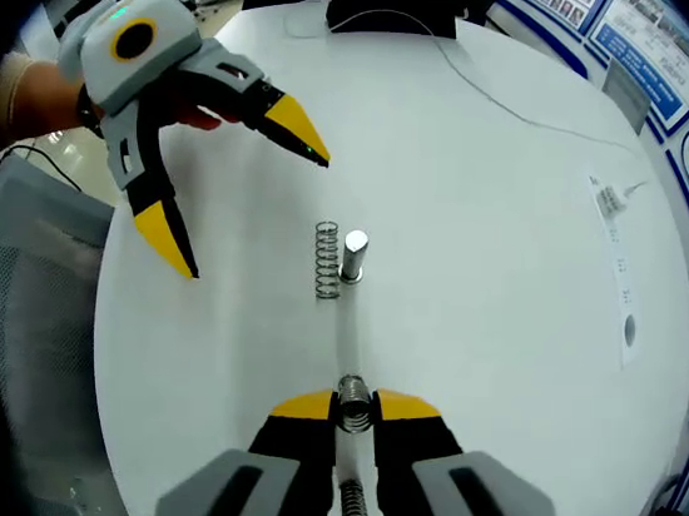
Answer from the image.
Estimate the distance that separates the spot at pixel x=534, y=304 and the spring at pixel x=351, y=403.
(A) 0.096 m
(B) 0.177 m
(B)
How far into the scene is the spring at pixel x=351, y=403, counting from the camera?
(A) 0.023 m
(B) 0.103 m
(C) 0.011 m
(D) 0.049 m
(B)
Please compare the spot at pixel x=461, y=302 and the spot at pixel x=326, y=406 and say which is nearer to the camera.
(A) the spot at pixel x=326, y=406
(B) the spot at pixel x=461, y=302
(A)
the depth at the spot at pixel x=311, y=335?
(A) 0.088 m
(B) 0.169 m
(B)
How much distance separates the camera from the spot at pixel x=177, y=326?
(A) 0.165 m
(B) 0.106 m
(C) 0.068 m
(A)
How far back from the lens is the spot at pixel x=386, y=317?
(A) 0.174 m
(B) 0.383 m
(A)
